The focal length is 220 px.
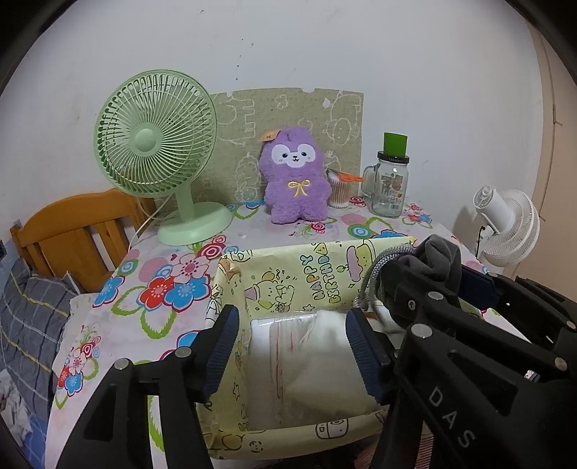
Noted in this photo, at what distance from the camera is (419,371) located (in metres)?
0.045

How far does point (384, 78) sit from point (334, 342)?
0.602 meters

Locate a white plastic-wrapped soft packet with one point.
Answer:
[317, 354]

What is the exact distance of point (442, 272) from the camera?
96mm

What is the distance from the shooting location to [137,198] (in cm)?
45.5

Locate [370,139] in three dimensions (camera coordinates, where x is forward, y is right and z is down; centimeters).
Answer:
(49.6, 20.8, -29.1)

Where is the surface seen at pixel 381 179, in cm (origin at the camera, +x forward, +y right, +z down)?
(42.7, 19.3, -15.5)

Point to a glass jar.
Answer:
(391, 188)

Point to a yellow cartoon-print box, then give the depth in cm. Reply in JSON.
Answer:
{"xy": [289, 253], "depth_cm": 19.4}

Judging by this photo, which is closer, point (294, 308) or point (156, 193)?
point (294, 308)

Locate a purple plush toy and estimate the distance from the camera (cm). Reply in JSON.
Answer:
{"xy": [296, 173], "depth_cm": 41.4}

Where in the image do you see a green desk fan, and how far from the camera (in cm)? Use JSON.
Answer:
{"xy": [154, 137], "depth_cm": 24.4}

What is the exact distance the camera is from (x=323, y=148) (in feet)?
1.647

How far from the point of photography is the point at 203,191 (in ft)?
1.724

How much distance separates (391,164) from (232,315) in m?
0.436

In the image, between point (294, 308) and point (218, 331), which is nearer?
point (218, 331)

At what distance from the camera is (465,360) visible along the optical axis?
0.135 feet

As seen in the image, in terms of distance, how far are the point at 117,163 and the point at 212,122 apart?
17.0cm

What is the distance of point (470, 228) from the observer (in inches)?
27.43

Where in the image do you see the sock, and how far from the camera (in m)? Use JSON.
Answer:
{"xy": [440, 260], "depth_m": 0.097}

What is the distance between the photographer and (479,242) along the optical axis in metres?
0.536

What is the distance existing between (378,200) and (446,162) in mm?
364

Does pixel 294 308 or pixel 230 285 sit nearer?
pixel 230 285
